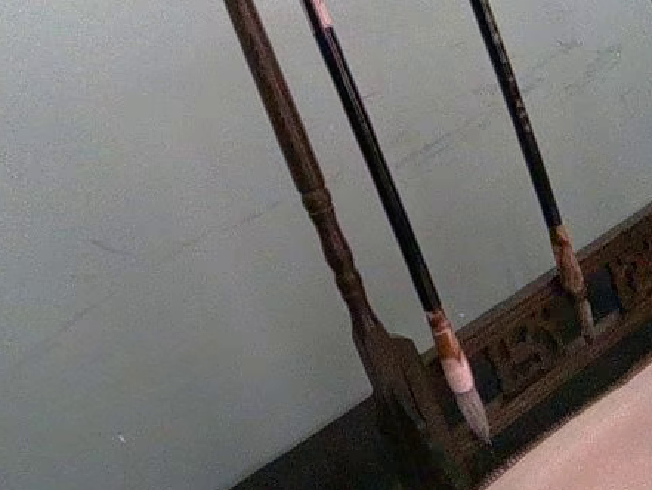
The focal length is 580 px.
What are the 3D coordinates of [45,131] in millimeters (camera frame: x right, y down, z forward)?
(-172, -70, 349)

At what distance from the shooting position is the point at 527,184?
1.568 feet

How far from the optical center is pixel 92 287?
14.95 inches

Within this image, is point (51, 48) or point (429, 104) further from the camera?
point (429, 104)

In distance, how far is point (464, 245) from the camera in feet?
1.536

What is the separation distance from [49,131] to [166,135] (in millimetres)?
70

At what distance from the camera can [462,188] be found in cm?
45.8

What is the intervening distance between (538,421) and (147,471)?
271mm

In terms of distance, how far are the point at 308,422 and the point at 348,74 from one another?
0.987 ft

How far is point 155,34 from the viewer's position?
14.05 inches

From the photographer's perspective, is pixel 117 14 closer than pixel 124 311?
Yes

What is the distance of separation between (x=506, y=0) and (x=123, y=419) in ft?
1.359

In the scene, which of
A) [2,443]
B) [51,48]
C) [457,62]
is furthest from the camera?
[457,62]

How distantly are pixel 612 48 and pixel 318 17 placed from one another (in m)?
0.364

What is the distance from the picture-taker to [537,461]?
10.81 inches

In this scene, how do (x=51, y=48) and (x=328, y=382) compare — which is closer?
(x=51, y=48)

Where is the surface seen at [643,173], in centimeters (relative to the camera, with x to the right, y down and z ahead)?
(28.2, -6.3, 51.5)

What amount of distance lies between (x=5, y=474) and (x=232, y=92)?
293 millimetres

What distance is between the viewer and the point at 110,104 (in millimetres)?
357

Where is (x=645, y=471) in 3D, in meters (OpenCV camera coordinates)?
(0.131, 0.092, 0.246)

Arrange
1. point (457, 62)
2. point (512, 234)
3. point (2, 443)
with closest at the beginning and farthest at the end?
point (2, 443) → point (457, 62) → point (512, 234)

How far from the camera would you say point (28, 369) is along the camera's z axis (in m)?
0.378

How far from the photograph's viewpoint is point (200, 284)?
403 mm
